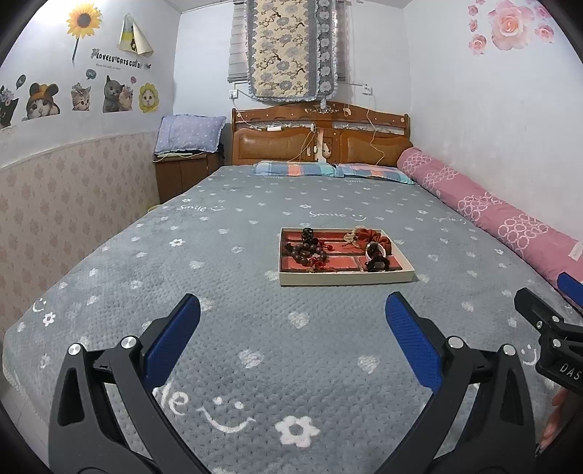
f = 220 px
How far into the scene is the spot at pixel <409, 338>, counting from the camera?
~8.6 centimetres
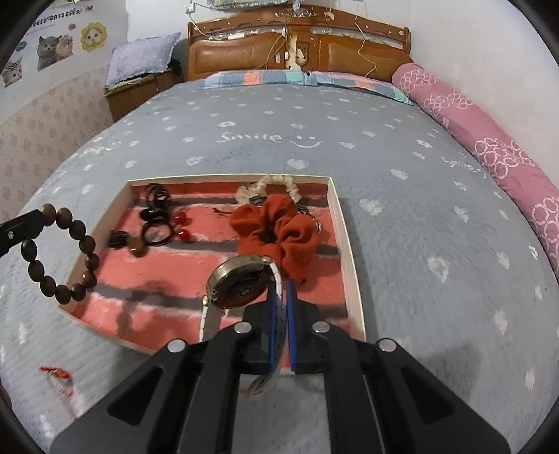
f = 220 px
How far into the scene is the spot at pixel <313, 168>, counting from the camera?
~37.4 centimetres
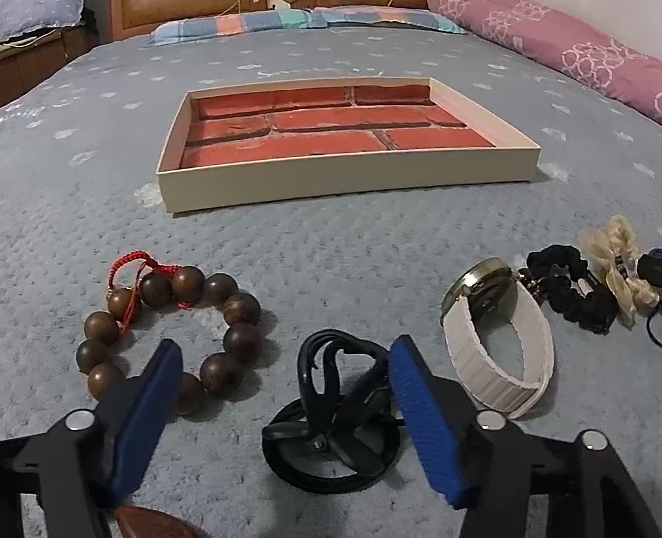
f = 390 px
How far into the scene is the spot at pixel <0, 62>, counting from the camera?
~111.8 centimetres
